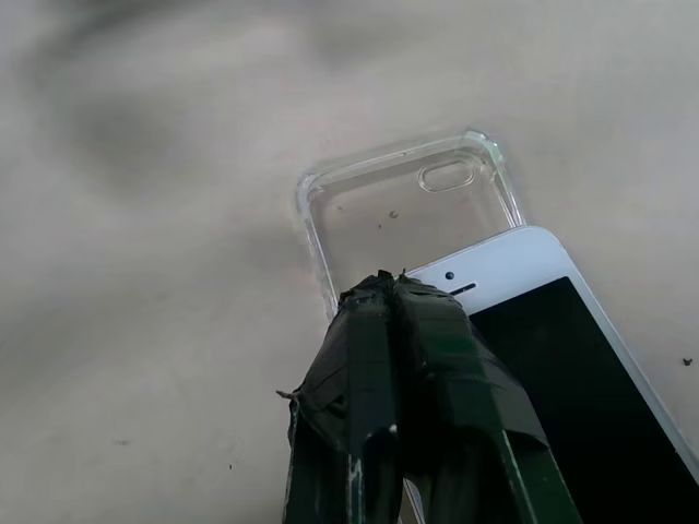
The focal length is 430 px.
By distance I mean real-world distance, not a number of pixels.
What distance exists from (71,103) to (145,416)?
0.304 feet

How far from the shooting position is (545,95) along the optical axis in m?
0.128

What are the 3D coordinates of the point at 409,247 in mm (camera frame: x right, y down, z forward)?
(18, -4, 116)

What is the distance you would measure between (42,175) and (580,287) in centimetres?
14.4

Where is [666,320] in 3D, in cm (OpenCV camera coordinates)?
(8.2, 1.5, 10.8)

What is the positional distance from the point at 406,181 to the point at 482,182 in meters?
0.021

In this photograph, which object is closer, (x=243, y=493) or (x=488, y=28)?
(x=243, y=493)

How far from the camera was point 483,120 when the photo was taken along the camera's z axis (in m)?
0.126

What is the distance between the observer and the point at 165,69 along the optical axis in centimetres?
12.7

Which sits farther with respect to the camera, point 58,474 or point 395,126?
point 395,126

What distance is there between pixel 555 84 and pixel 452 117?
0.034 metres

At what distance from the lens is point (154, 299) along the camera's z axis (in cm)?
10.8

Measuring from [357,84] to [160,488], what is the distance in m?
0.118

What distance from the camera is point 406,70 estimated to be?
0.429ft

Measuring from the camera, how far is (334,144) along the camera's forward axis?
12.4 cm

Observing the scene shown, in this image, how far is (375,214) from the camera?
0.388 ft

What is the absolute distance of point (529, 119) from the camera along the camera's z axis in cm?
12.6

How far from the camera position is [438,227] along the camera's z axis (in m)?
0.117

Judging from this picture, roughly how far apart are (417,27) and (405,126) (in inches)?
1.40

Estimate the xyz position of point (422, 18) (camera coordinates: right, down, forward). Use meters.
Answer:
(0.025, -0.077, 0.136)

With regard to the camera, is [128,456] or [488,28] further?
[488,28]
